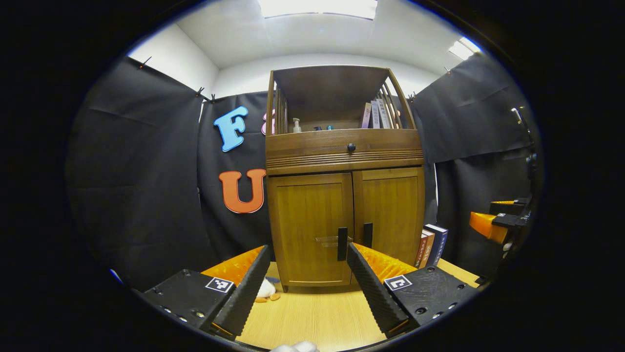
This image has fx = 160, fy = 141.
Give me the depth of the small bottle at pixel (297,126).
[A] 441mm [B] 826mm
[B] 826mm

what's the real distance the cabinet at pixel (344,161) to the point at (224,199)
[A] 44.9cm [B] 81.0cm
[B] 81.0cm

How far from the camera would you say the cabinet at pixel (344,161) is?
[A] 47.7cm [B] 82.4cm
[A] 47.7cm

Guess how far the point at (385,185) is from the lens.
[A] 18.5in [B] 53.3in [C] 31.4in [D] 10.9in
[A] 18.5in

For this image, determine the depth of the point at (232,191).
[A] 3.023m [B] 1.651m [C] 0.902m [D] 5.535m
[C] 0.902m

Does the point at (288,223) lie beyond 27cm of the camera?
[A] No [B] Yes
[B] Yes

